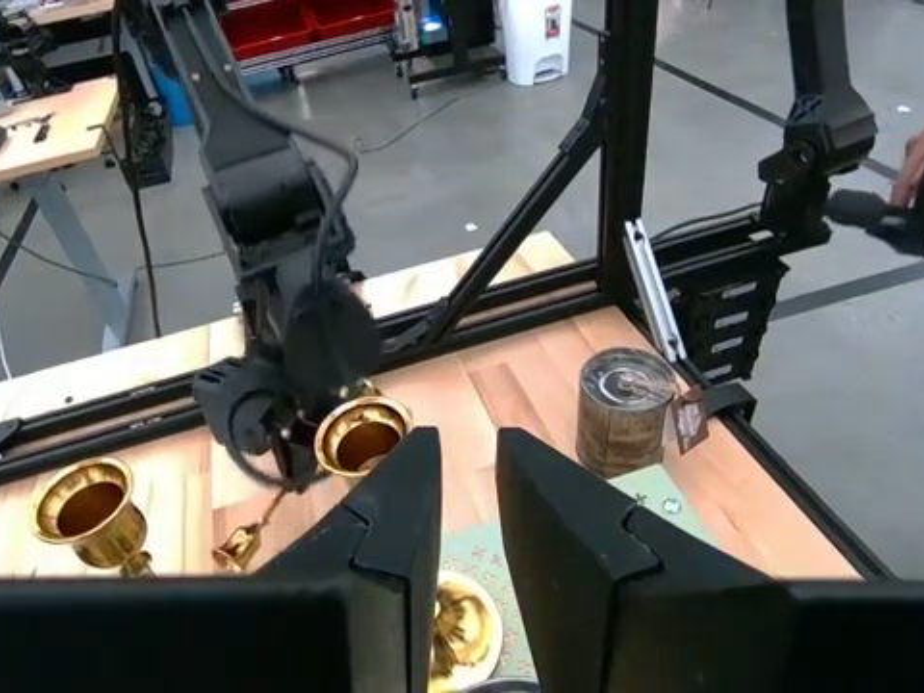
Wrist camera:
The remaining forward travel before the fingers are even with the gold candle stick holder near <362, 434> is 96 mm.
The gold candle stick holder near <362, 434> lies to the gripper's left.
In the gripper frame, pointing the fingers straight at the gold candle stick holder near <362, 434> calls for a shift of 28 mm to the left and 44 mm down.
